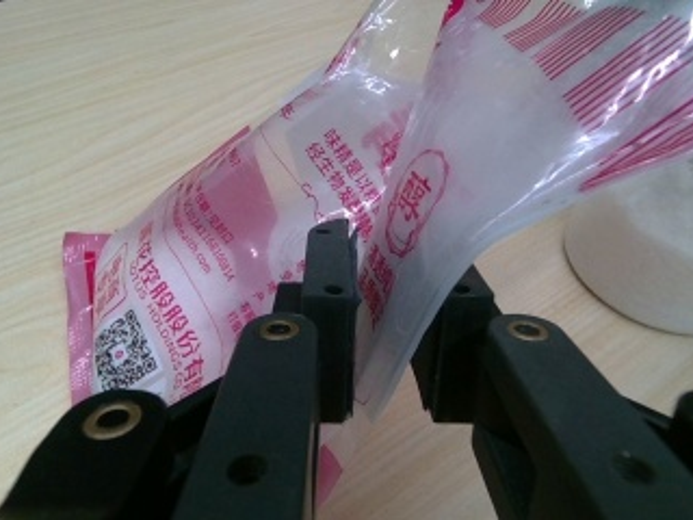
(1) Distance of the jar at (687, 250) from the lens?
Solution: 155 millimeters.
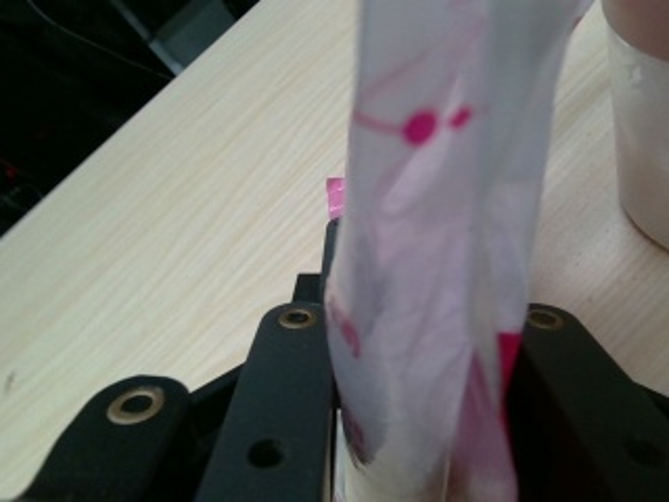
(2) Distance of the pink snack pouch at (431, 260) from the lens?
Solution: 61 millimeters.
